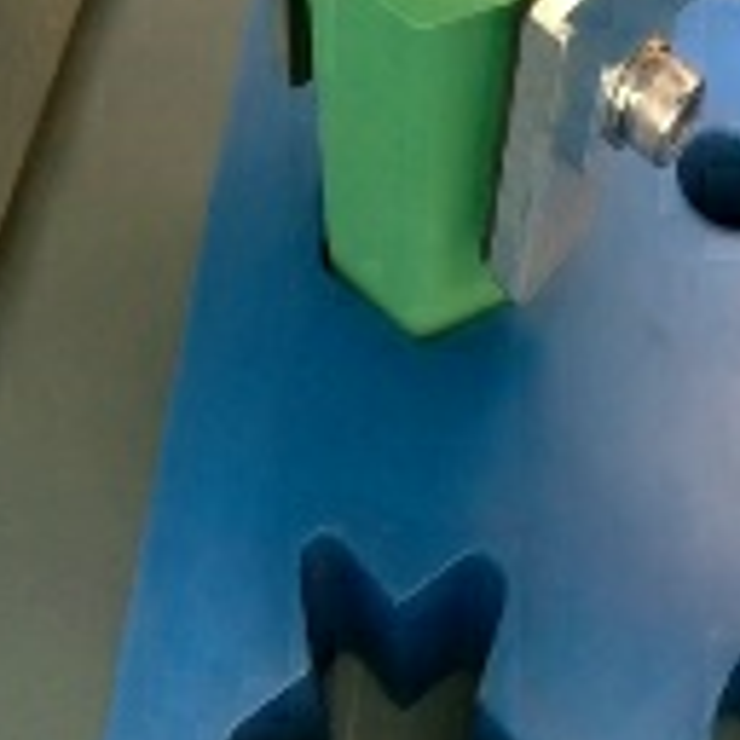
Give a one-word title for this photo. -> Insertion
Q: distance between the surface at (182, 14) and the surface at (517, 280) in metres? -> My estimate is 0.153 meters.
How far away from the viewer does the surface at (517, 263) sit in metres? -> Somewhere near 0.137 meters.
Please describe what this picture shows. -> A green angular piece stands at a blue surface with shaped cutouts, next to a silver metal part with a bolt-like end.
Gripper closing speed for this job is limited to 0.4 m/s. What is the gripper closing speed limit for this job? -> 0.4 m/s
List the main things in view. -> Blue board with holes, green block, metal part
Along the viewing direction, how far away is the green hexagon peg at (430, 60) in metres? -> Estimated at 0.120 meters.
